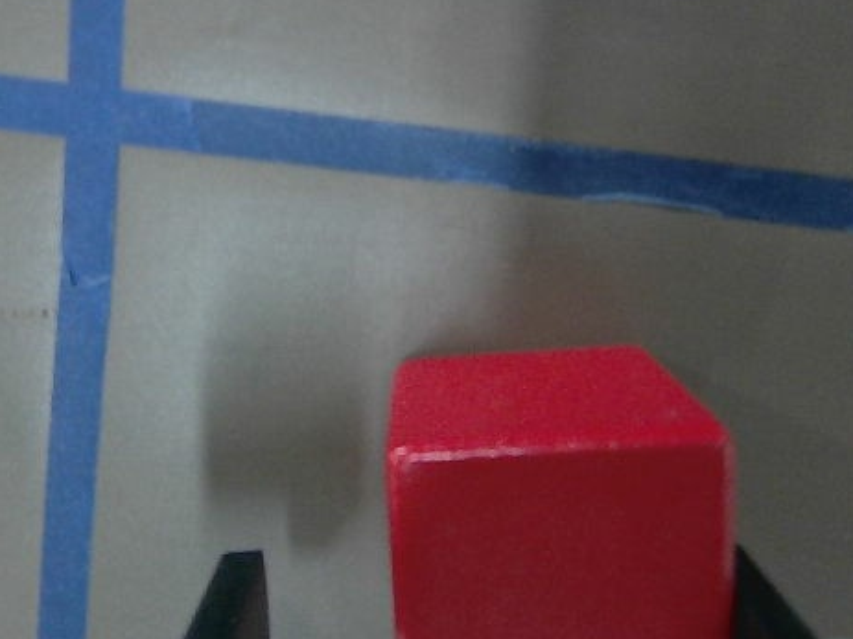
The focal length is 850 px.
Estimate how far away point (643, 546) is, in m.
0.121
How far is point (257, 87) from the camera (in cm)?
16.2
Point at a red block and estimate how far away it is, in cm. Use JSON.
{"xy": [562, 477], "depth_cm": 11.9}
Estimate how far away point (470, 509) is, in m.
0.120
